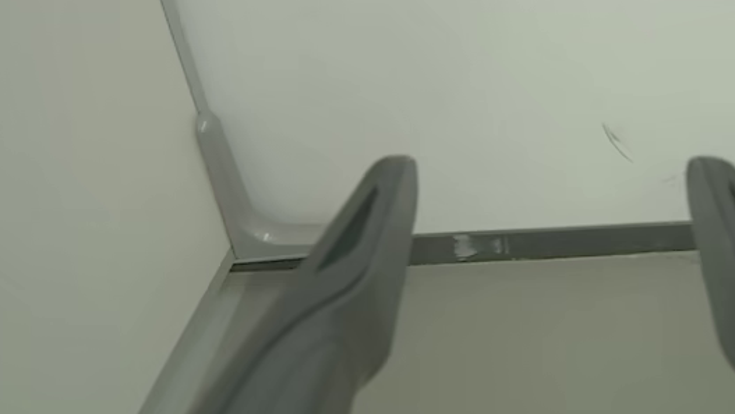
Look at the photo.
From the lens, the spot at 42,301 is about 67cm away.
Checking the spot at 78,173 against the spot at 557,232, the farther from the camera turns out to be the spot at 557,232.
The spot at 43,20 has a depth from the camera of 66cm.
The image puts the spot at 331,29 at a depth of 82cm.
